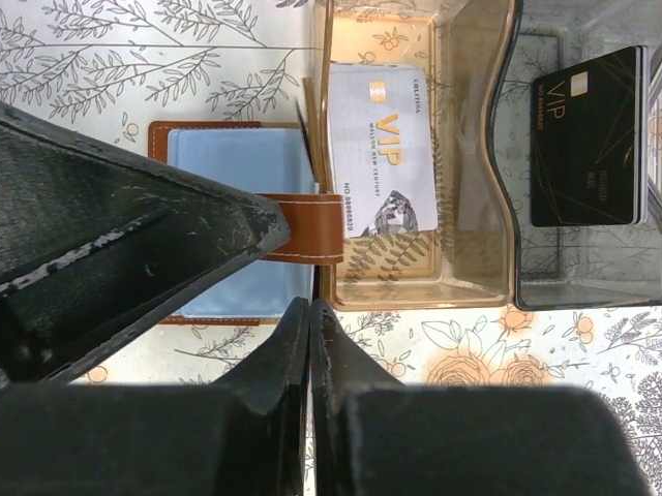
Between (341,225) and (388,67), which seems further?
(388,67)

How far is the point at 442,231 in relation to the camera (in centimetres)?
25.2

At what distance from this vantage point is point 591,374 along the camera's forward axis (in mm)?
277

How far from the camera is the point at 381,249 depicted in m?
0.25

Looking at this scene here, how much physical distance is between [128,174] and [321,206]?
0.175 ft

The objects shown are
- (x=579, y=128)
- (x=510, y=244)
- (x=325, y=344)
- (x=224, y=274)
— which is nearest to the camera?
(x=325, y=344)

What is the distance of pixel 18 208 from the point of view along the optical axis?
0.315 ft

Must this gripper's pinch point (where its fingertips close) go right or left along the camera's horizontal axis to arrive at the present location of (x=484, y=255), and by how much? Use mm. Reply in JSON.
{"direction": "right", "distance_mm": 83}

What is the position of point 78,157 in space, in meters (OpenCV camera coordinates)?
(-0.060, -0.021, 0.103)

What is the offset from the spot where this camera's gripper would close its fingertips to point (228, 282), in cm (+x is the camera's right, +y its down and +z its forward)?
(-4.7, -0.2, 8.3)

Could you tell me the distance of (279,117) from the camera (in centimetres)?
23.8

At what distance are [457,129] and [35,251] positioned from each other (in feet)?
0.71

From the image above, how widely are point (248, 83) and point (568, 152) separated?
17.1 centimetres

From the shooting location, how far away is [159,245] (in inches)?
4.47

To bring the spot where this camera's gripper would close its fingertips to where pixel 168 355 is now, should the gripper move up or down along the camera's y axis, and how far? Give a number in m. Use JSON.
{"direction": "down", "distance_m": 0.036}

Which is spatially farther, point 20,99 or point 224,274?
point 20,99

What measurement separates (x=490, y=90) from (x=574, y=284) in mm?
126

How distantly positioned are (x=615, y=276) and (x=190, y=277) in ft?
0.84

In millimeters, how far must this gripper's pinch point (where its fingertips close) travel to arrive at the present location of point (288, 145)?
102

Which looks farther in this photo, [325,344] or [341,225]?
[341,225]

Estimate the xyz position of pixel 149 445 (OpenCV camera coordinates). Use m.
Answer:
(-0.013, 0.014, 0.030)

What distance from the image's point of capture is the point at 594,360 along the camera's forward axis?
0.908 ft

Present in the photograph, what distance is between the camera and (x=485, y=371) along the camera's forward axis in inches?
10.36

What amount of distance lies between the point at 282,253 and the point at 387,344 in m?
0.14

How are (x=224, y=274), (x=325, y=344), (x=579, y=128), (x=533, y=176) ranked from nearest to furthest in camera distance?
(x=325, y=344), (x=224, y=274), (x=579, y=128), (x=533, y=176)

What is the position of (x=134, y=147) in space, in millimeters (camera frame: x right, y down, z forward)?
(-100, -51, 224)

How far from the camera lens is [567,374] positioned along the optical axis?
0.897 feet
